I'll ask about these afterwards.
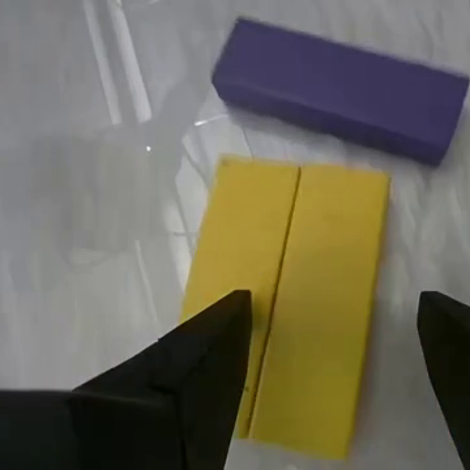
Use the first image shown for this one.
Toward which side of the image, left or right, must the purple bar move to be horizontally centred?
Left.
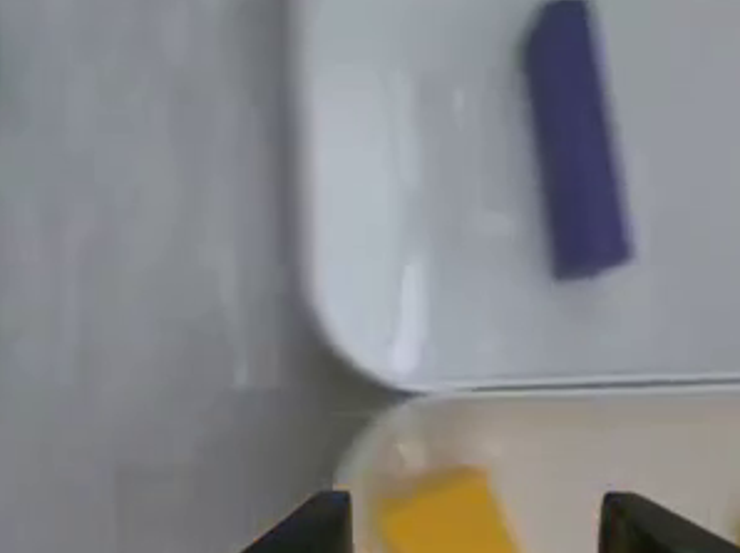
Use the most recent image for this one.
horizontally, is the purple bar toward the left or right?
Right.
